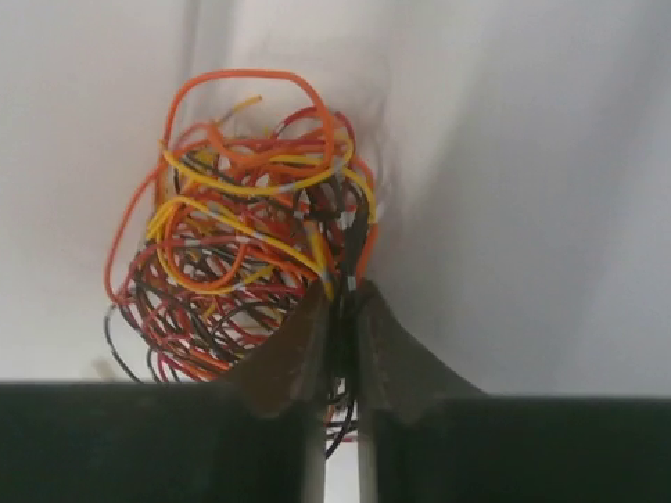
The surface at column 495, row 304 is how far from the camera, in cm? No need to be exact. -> ~15 centimeters
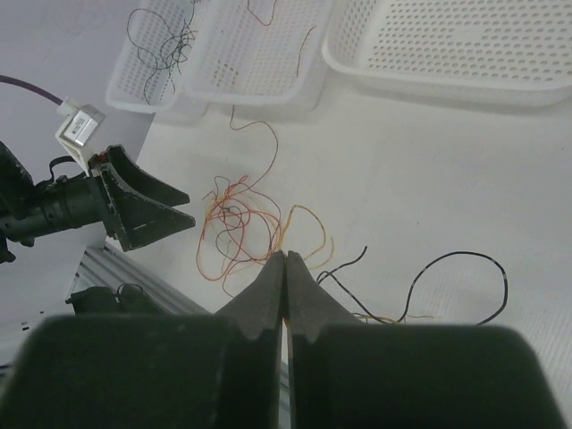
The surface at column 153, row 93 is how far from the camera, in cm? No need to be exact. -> ~85 centimeters
